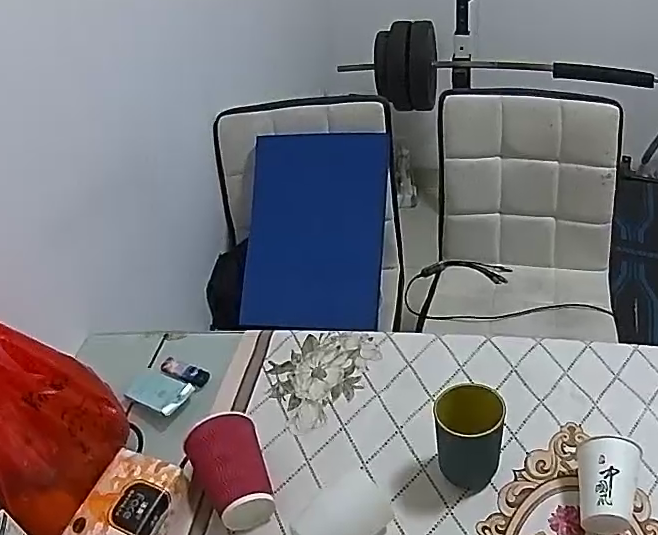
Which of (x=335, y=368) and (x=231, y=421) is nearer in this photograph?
(x=231, y=421)

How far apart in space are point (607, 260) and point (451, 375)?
30.44 inches

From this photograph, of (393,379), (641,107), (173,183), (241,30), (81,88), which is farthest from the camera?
(641,107)

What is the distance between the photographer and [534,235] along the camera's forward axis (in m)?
1.37

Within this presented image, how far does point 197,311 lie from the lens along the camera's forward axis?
135.3cm

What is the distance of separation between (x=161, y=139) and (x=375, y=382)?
710 mm

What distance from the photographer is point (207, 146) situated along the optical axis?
137.9cm

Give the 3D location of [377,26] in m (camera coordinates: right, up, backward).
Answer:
(0.155, 0.941, -2.247)

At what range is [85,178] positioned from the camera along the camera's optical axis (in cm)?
96.4

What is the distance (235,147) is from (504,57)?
1292 millimetres

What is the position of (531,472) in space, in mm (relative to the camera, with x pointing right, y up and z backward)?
(222, -220, -620)

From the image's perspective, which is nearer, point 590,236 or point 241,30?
point 590,236

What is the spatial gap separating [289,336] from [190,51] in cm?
74.9

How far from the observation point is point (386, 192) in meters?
1.28

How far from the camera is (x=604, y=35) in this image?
6.733 ft

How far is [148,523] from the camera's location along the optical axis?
0.59m

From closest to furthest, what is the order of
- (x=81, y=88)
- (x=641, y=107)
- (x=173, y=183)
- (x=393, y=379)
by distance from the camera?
(x=393, y=379) → (x=81, y=88) → (x=173, y=183) → (x=641, y=107)

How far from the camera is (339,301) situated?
125.6 cm

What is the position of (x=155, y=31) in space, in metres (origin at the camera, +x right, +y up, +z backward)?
(-0.348, 0.484, -1.135)

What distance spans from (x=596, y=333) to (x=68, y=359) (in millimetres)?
1004

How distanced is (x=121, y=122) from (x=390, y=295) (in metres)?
0.69

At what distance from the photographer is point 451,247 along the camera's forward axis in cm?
142.6

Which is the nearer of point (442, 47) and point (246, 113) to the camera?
point (246, 113)
